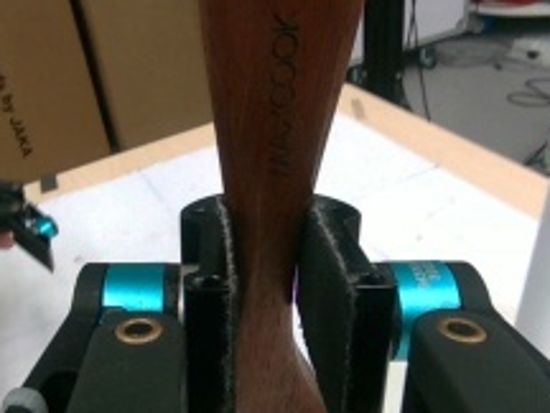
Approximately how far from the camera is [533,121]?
190.7cm

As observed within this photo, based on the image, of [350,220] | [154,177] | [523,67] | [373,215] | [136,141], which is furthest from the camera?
[523,67]

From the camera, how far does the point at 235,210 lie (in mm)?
93

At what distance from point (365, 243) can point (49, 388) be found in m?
0.429

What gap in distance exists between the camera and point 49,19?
1.666m

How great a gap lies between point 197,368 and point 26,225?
0.305 m

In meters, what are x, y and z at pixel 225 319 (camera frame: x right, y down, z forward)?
(-0.007, 0.015, 0.075)

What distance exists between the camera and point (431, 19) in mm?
2466

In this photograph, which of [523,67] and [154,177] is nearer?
[154,177]

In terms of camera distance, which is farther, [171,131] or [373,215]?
[171,131]

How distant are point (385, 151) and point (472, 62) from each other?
6.459 ft

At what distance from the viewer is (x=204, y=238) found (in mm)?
87

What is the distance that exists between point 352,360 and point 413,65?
8.269 ft

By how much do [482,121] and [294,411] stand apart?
6.501 feet

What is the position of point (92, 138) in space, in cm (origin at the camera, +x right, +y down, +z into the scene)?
(-65.0, -24.1, 191.7)

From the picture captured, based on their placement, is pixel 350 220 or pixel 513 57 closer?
pixel 350 220

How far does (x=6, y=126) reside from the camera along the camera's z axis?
173.4 cm

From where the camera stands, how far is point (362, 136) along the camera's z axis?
647 millimetres

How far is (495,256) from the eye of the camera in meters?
0.452

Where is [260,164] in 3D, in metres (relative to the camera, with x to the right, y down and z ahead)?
(-0.002, -0.006, 0.085)

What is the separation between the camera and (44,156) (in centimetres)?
184.8

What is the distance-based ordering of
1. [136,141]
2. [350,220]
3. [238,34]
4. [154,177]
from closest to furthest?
[238,34] → [350,220] → [154,177] → [136,141]

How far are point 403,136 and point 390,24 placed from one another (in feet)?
2.820
